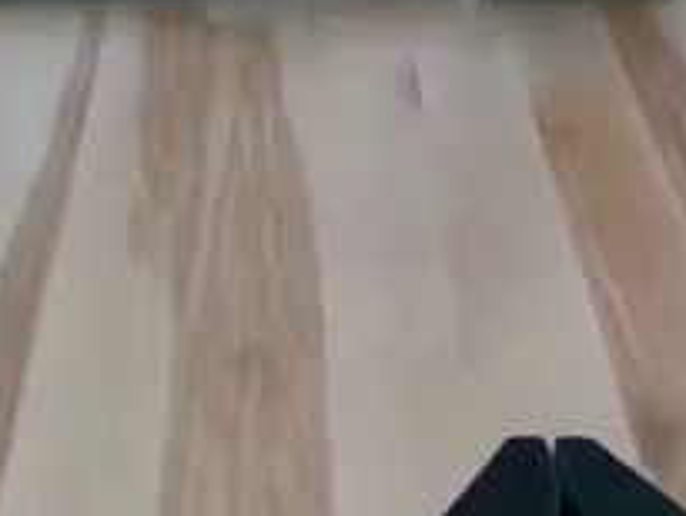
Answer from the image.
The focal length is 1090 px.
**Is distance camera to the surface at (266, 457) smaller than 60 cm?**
Yes

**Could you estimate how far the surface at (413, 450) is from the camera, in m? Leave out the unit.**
0.306

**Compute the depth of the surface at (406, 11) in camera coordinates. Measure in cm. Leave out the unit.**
49.8

